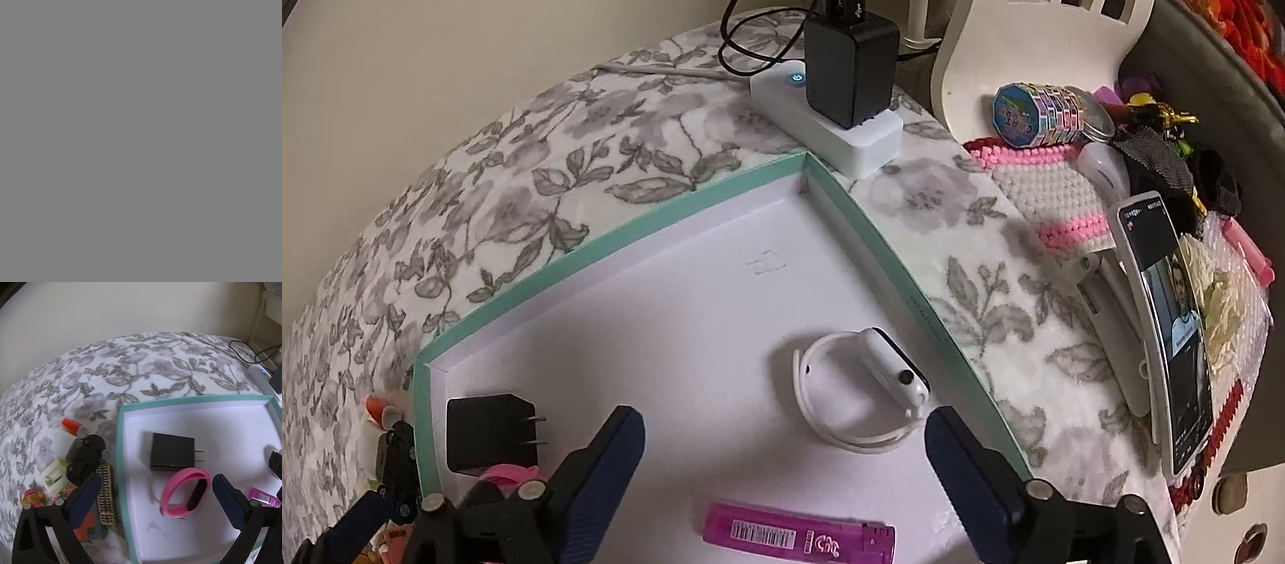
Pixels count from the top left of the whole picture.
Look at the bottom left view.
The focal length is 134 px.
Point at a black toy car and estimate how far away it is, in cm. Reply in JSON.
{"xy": [85, 456], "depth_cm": 15.5}
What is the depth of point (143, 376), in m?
0.231
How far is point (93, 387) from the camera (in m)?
0.236
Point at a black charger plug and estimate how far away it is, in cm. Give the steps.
Pixel: (171, 452)
Opposite edges: (150, 451), (194, 456)
Span in pixels = √((194 - 150)² + (456 - 451)²) = 44 px
True span ≈ 5.0 cm
Distance from the camera = focal length × true span / span in pixels = 134 × 5.0 / 44 = 15.2 cm
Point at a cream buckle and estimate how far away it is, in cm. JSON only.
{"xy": [52, 477], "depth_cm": 14.3}
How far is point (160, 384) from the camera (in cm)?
22.7
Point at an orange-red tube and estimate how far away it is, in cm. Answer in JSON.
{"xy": [71, 426], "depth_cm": 17.7}
